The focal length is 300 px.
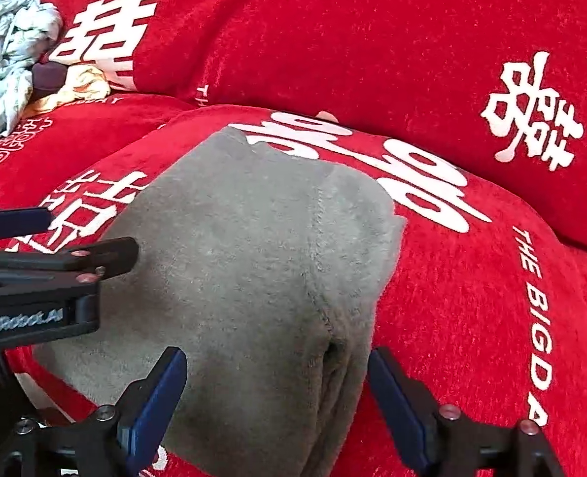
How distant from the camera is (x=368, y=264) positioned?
0.600ft

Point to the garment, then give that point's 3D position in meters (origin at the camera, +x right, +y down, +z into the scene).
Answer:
(255, 282), at (-0.023, 0.026, 0.177)

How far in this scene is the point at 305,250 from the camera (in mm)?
195

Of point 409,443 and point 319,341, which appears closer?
point 409,443

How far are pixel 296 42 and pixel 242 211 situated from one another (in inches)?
14.10

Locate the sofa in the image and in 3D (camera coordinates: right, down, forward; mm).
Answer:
(350, 44), at (89, -300, 391)

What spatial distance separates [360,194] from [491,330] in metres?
0.163

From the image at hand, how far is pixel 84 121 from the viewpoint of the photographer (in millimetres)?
461

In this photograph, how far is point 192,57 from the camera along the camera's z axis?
48.9cm

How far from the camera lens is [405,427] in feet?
0.241

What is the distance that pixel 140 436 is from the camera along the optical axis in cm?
6.1

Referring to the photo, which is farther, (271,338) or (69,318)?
(271,338)

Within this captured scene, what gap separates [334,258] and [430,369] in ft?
0.355

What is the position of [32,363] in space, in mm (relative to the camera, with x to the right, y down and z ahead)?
(-259, 115, 198)

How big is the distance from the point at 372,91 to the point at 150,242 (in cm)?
39.6

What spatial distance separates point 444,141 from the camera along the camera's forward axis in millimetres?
430

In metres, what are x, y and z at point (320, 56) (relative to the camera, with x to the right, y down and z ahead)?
(0.046, -0.288, 0.417)

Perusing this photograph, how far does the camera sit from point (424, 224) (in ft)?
0.994

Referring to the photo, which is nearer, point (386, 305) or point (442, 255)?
point (386, 305)
